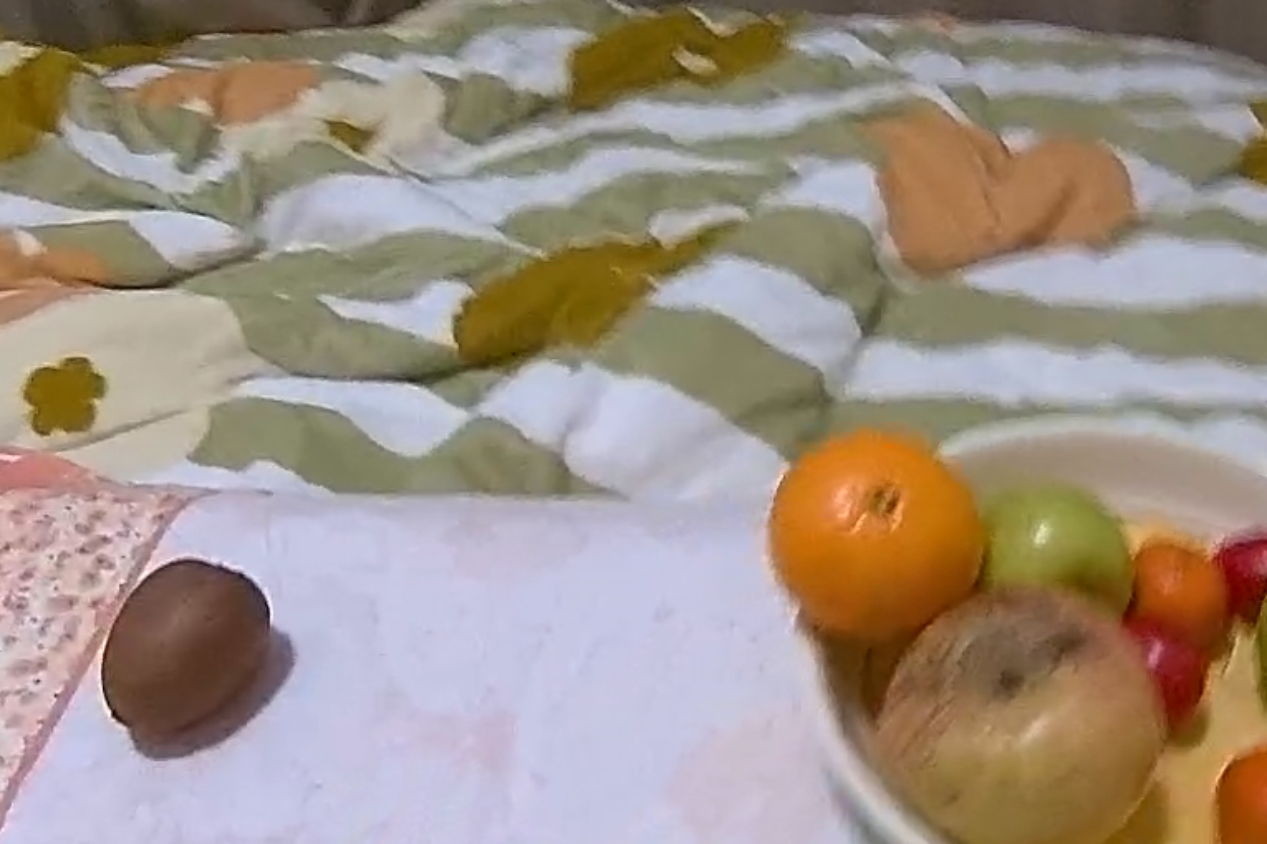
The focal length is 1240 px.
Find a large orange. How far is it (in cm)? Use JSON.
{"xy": [875, 527], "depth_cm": 32.2}
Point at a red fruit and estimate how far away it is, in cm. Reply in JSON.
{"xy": [1252, 556], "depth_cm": 36.8}
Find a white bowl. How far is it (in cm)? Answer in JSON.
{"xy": [1141, 467], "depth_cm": 40.9}
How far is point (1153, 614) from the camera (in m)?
0.36
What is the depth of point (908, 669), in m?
0.31
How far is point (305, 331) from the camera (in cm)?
83.8
